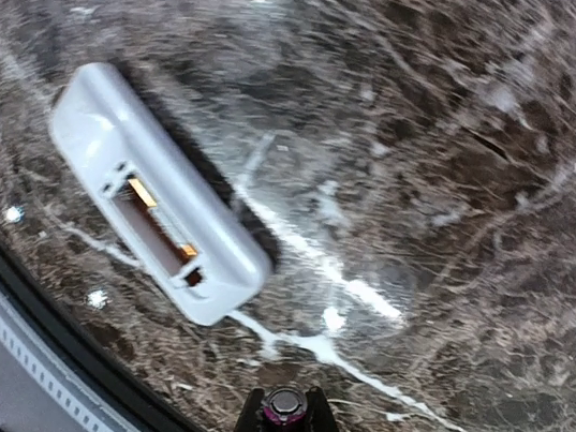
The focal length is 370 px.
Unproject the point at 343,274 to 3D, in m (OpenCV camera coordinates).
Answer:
(0.023, 0.025, 0.152)

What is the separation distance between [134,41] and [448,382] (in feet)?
0.718

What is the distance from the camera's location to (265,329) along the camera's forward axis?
0.171 metres

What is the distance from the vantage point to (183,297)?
152mm

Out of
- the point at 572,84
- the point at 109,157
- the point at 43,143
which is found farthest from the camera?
the point at 43,143

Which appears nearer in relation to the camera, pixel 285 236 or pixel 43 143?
pixel 285 236

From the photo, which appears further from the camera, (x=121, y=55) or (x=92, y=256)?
(x=92, y=256)

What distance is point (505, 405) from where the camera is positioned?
0.483ft

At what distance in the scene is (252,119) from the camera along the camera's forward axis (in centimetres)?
14.4

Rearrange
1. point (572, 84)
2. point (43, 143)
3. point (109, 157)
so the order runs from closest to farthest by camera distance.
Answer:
point (572, 84)
point (109, 157)
point (43, 143)

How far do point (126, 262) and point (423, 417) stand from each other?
0.178m

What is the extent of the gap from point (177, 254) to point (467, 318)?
12.9cm

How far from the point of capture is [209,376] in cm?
19.2

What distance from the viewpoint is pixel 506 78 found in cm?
11.3

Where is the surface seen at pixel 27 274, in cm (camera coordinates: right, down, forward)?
(-19.1, 4.3, 22.1)

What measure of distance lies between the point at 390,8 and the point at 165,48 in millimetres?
96

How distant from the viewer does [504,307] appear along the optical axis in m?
0.136

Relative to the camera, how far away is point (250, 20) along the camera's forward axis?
0.133 metres

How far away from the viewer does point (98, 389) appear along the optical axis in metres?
0.232

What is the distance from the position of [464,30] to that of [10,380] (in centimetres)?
46.7

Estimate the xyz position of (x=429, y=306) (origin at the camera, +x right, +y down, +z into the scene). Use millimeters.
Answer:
(60, 38, 145)

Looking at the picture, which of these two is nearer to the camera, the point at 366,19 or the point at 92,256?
the point at 366,19

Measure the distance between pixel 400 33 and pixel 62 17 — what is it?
6.86 inches
